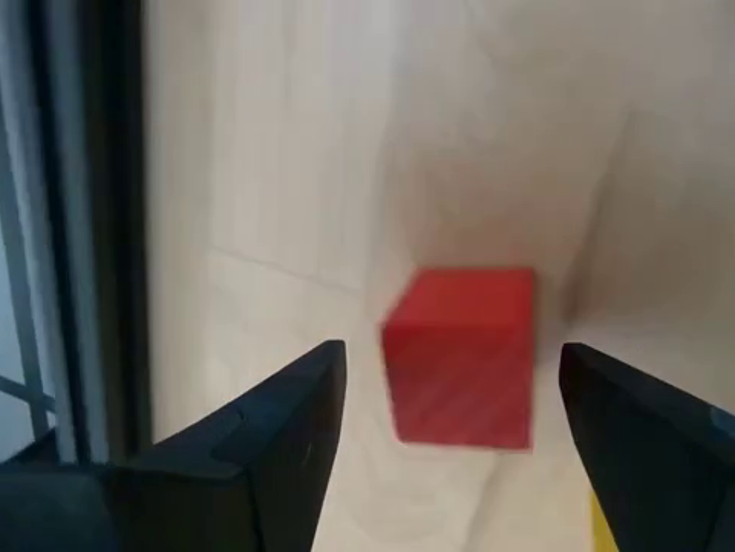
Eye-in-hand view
Q1. Find the depth of the point at (198, 227).
Options: 431 mm | 140 mm | 245 mm
A1. 140 mm

Q2. Find the depth of the red cube located at (466, 356).
Options: 403 mm | 91 mm | 245 mm | 149 mm
A2. 91 mm

Q3. Find the depth of the point at (368, 101).
Options: 405 mm | 211 mm | 58 mm | 110 mm
A3. 110 mm

Q4. Find the depth of the point at (657, 221).
Options: 28 mm | 53 mm | 98 mm
A4. 98 mm

Q5. Find the depth of the point at (579, 278).
Options: 55 mm | 422 mm | 214 mm | 108 mm
A5. 108 mm

Q6. Find the depth of the point at (302, 118).
Options: 117 mm | 60 mm
A6. 117 mm

